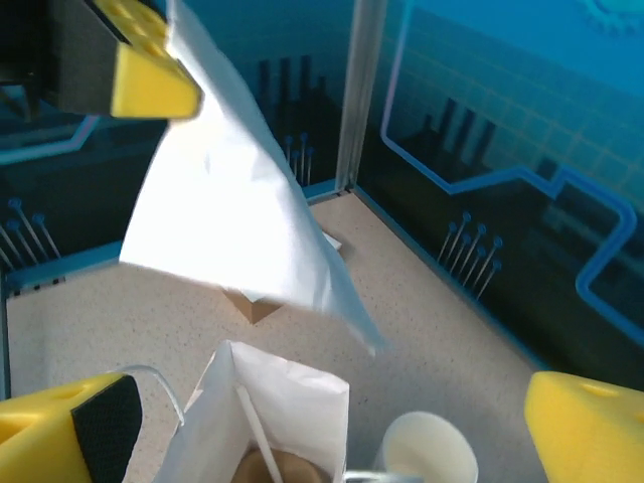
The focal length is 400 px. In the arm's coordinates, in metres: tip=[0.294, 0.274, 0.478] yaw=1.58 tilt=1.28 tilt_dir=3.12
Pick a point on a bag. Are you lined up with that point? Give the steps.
Bag: pixel (277, 408)
Spot straight below the gripper: below the image
Error right in the image ~ -0.023 m
Error up in the image ~ 0.125 m
Image right, in the arm's axes = (cos(yaw), sin(yaw)) = (cos(1.58), sin(1.58)) = (-0.009, 1.000)
Image up, in the arm's axes = (-sin(yaw), cos(yaw)) = (-1.000, -0.009)
Move = error right * image right + error up * image up = -0.023 * (-0.009, 1.000) + 0.125 * (-1.000, -0.009) = (-0.125, -0.024) m
Target = tip + move = (0.294, 0.274) + (-0.125, -0.024) = (0.169, 0.250) m
Length of the move = sqrt((-0.125)**2 + (-0.024)**2) = 0.127 m
Lined up (within 0.02 m)? 0.127 >= 0.02, so no
